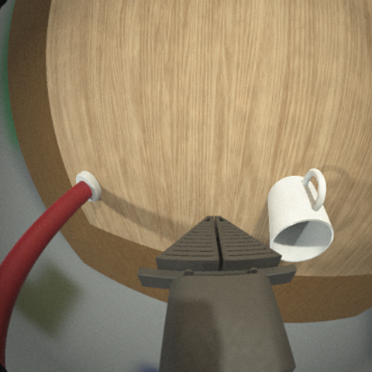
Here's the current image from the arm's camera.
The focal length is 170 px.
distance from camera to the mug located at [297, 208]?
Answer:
170 millimeters
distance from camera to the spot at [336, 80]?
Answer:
128 millimeters
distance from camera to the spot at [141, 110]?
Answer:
258 millimeters
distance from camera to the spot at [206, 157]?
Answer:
265 millimeters
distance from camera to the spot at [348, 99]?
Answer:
132 millimeters
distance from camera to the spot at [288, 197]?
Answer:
195 millimeters
